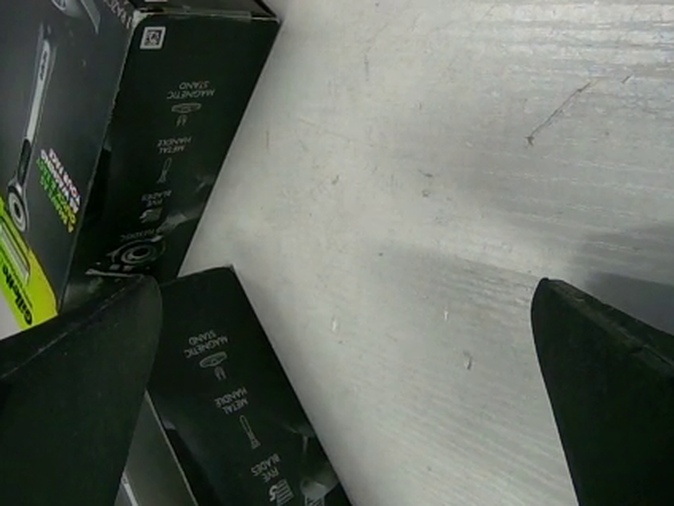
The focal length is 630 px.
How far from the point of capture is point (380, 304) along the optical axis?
20.5 centimetres

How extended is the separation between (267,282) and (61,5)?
0.12 meters

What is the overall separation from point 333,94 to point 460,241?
63mm

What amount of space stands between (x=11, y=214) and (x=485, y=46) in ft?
0.70

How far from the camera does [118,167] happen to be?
21.0 centimetres

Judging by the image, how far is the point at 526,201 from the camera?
0.526 ft

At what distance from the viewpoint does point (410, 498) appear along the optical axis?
0.21m

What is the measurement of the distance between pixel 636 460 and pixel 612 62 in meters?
0.09

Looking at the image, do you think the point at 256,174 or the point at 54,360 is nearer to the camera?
the point at 54,360

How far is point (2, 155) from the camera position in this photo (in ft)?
0.85

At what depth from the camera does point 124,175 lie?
215 millimetres

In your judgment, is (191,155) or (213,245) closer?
(191,155)

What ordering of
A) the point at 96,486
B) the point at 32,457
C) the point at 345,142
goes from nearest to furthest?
the point at 32,457
the point at 96,486
the point at 345,142

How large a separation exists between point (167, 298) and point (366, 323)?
76 mm

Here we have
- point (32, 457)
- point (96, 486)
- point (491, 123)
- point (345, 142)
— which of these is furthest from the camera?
point (345, 142)

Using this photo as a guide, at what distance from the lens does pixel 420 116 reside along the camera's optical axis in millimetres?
177

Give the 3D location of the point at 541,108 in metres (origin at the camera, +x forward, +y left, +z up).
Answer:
(0.152, -0.051, 0.036)

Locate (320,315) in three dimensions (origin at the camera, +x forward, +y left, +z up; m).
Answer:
(0.226, 0.006, -0.022)

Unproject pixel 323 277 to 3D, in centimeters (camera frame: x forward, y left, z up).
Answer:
(22.0, 0.5, -0.8)

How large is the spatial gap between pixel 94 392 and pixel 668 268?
123 mm

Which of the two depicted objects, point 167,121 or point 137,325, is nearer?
point 137,325

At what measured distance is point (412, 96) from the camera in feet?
0.58

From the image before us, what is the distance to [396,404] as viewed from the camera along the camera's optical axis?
21.0 centimetres
